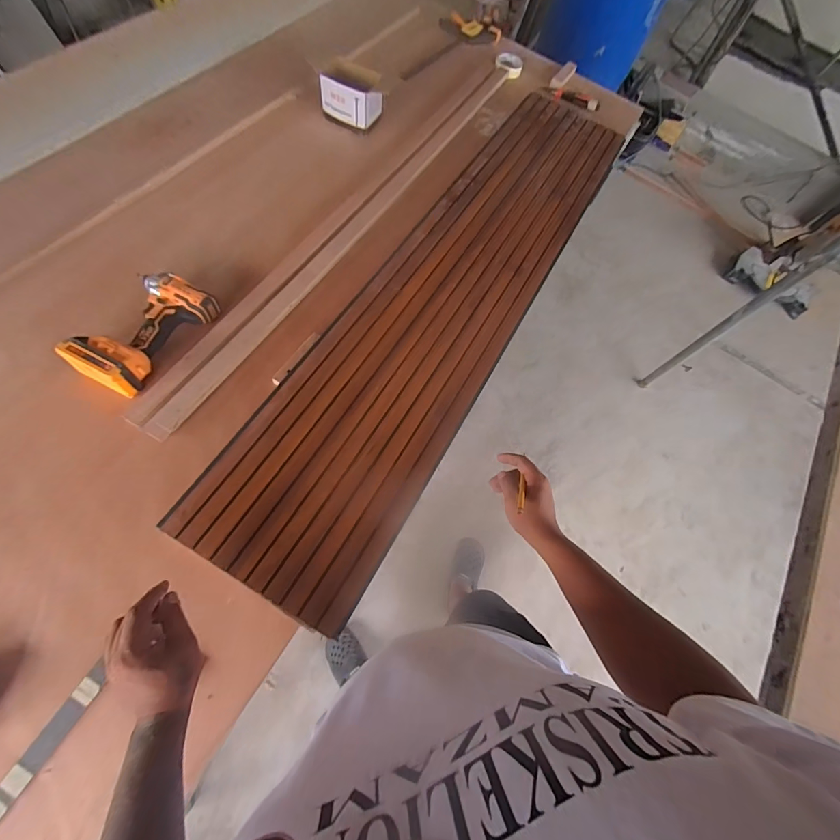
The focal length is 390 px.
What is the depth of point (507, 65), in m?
1.222
